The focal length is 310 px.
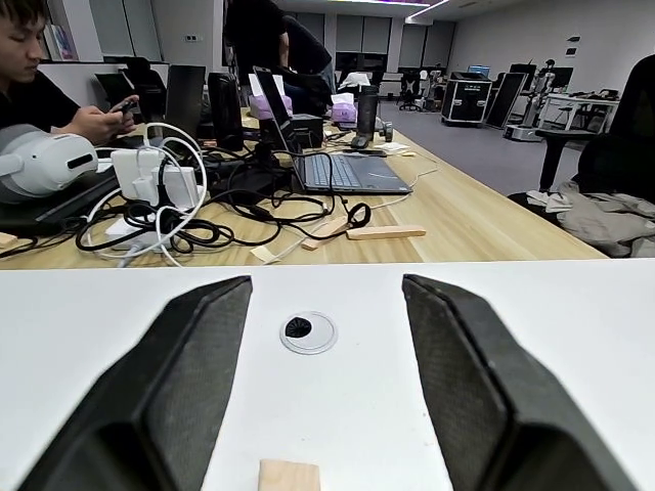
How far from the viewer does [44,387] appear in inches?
9.57

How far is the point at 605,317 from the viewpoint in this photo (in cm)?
33.5

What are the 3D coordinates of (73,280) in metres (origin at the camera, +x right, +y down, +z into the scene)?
(-0.297, 0.021, 0.363)

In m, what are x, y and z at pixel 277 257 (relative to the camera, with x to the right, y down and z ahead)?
(-0.071, -0.008, 0.440)

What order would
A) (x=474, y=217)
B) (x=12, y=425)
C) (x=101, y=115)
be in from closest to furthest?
(x=12, y=425), (x=474, y=217), (x=101, y=115)

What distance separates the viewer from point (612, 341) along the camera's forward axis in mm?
304

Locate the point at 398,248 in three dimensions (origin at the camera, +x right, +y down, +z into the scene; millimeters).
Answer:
(109, -23, 477)

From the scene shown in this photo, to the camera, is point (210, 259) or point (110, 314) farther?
point (210, 259)

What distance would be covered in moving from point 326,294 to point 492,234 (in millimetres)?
337

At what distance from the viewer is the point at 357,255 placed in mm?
454

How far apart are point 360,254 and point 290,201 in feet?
0.795

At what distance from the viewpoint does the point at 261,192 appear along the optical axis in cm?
63.1

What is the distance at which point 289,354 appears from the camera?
0.281 m

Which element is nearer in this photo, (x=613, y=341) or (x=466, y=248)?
(x=613, y=341)

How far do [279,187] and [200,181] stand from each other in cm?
18.2

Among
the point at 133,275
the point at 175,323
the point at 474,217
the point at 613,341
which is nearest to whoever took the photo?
the point at 175,323

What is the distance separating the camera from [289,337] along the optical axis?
296mm

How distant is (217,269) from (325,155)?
62.8cm

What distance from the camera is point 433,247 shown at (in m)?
0.483

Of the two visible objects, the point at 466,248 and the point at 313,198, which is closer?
the point at 466,248

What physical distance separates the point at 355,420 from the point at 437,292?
18.6cm

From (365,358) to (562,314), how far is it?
0.230m

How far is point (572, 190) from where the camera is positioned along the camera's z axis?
4.309 feet
